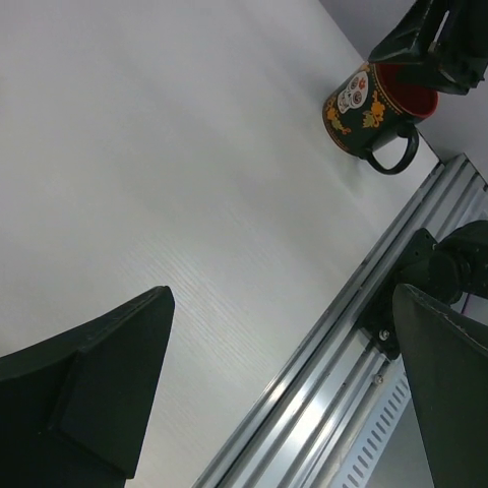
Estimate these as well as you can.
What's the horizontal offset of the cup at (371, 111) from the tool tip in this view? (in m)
The sideways correction needed to align the end effector with the cup at (371, 111) is 0.109 meters right.
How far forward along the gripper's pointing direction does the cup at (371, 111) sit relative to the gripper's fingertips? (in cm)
The gripper's remaining advance to be level with the cup at (371, 111) is 35.5 centimeters.
